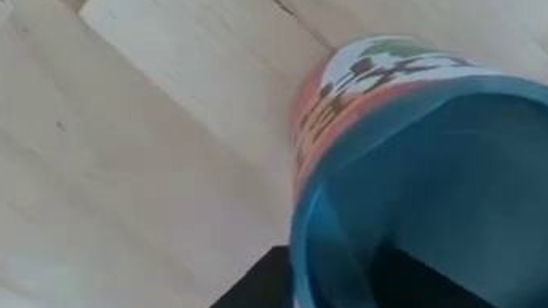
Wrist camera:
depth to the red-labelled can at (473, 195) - 9.7 centimetres
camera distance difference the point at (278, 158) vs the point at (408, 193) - 7.1 centimetres
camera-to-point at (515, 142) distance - 9.4 centimetres
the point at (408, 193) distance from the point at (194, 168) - 9.0 centimetres
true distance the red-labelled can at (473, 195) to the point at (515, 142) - 1.2 centimetres
